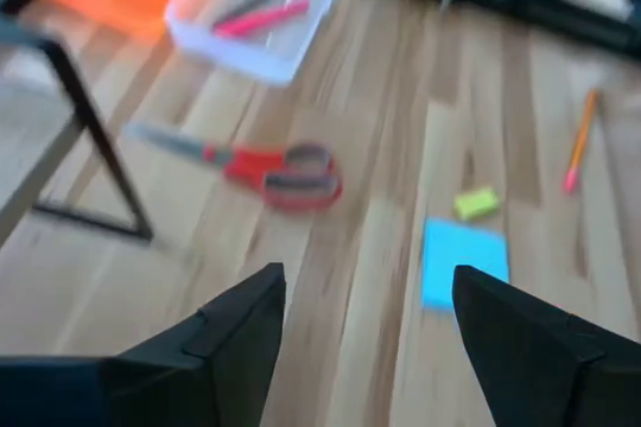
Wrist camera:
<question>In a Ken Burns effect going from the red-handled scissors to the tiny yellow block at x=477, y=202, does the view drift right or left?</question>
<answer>Right.</answer>
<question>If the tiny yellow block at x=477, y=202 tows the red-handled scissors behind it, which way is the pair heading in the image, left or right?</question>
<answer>Right.</answer>
